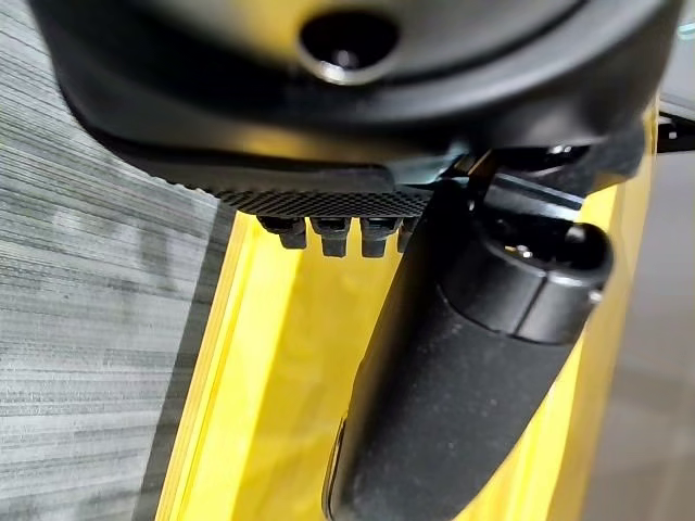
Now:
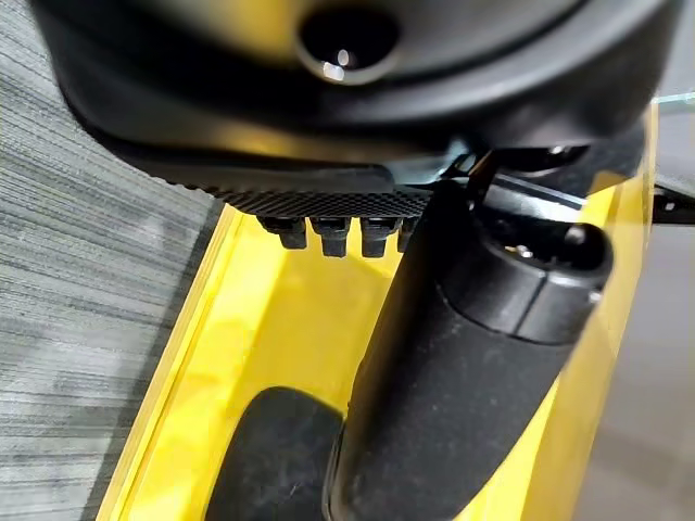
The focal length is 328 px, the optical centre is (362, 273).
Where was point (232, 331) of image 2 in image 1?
[271, 293]
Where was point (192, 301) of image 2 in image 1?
[231, 266]
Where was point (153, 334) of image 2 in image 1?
[191, 308]
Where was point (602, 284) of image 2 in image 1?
on the gripper
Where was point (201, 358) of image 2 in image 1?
[245, 320]
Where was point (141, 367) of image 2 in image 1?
[183, 339]
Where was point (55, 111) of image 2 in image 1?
hidden
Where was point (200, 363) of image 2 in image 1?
[245, 324]
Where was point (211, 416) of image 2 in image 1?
[259, 374]
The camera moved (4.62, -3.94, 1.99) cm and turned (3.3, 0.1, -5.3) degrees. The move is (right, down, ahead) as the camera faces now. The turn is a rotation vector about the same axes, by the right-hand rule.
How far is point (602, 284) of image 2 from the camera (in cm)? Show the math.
Match in image 1: it moves with the camera, so can't triangulate
Depth by eye ≈ 6.4 cm
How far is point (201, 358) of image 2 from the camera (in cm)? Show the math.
Match in image 1: (245, 320)
Lens distortion: small
Corrected for the turn = (245, 320) rotated by (-3.3, -0.1, 5.3) degrees = (239, 328)
Shift in x = 239 - 201 = 38 px
Pixels from centre = 239 - 362 = -123 px
Depth = (focal length · move right - pixels from centre · move ahead) / shift = (328 · 4.62 - (-123) · 1.99) / 38 = (1515.36 - (-244.77)) / 38 = 1760.13 / 38 = 46.3 cm
